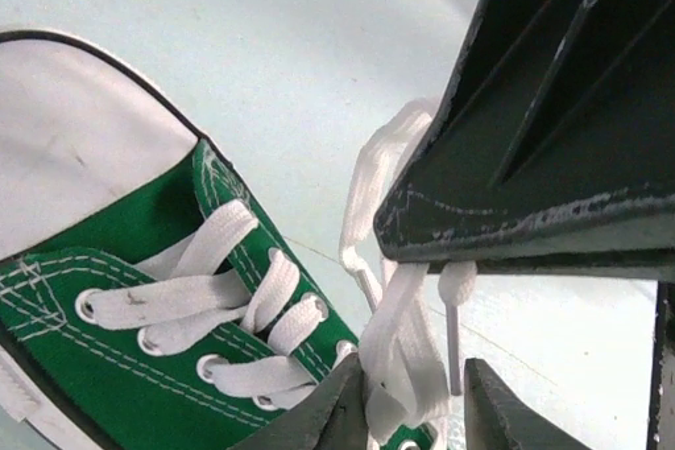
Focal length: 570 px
**Along the approach axis, how far is the white toe cap at (42, 141) ahead of the jaws? A rough figure will do.**
4 centimeters

**sideways move needed to align with the white toe cap at (42, 141)? A rough figure will do.**
9 centimeters left

